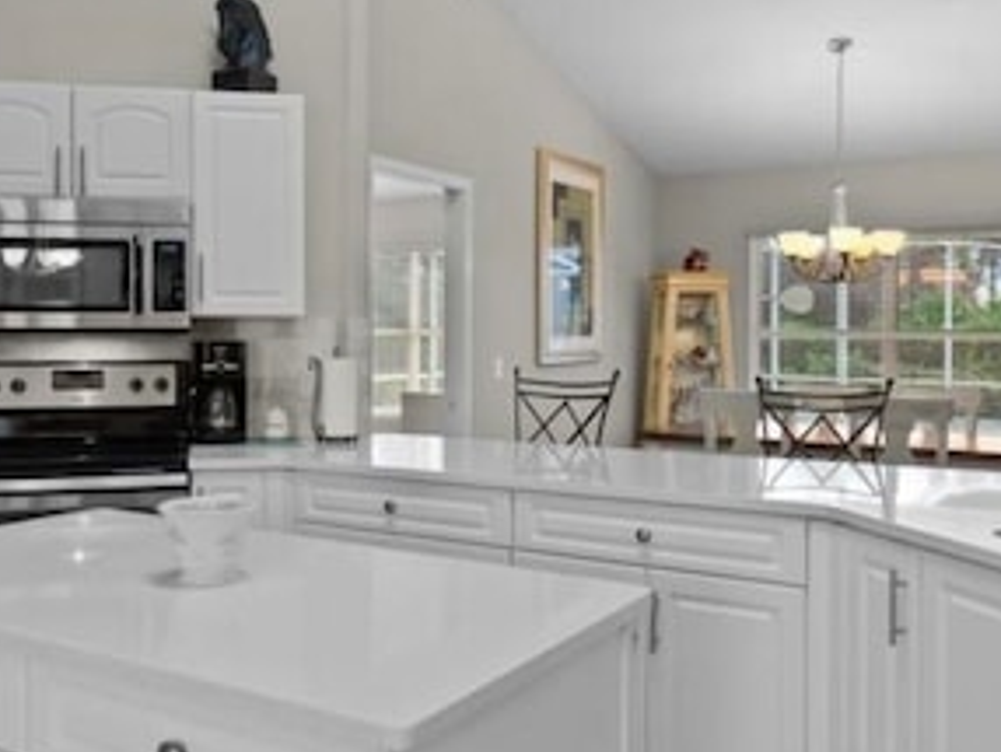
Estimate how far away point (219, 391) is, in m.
3.998
